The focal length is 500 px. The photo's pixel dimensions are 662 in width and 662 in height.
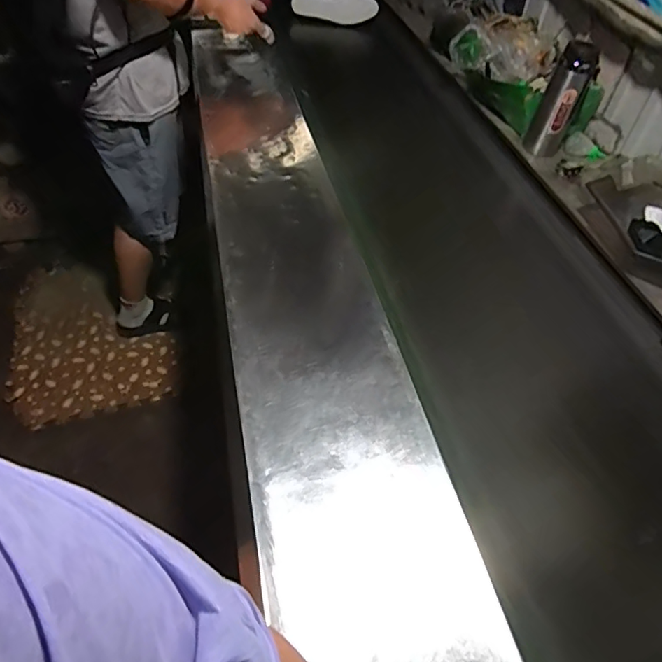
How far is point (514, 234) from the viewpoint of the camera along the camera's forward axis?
1.207 metres

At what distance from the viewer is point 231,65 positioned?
4.426ft

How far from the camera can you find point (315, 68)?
1686 mm

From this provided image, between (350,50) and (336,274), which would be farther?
(350,50)

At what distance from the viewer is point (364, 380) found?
0.650 m

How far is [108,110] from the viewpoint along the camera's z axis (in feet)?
3.619

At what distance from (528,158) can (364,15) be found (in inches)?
34.83

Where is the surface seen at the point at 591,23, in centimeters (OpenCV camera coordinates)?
(61.8, -72.9, 119.1)

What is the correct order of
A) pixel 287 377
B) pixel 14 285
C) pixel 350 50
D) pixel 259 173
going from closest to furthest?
pixel 287 377 → pixel 259 173 → pixel 350 50 → pixel 14 285

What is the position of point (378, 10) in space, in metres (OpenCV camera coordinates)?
(0.161, -1.073, 1.685)

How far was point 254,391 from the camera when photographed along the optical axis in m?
0.623

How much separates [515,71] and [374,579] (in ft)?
3.872

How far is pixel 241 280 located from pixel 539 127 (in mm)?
820

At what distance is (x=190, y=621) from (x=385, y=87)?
1.693 m

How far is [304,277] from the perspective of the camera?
2.574ft

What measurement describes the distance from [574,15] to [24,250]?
1.954 m

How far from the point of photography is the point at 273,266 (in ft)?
2.597

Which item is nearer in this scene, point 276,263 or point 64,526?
point 64,526

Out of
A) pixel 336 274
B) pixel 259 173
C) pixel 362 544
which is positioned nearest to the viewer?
pixel 362 544

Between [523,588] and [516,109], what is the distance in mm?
1034

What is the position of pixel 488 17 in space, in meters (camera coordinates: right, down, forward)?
(0.442, -0.879, 1.408)

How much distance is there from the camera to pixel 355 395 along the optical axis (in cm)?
63.4

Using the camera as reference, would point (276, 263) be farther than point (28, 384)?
No
